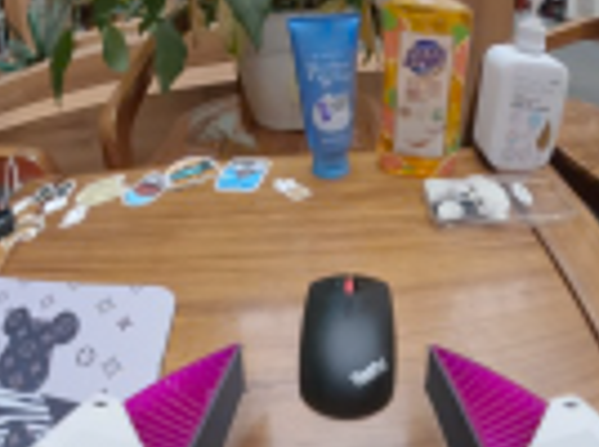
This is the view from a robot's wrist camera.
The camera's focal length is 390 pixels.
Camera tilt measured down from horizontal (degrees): 39 degrees
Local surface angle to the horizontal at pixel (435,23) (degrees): 86 degrees
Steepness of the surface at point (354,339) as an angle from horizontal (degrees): 4 degrees
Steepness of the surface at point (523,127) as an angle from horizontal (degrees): 89 degrees
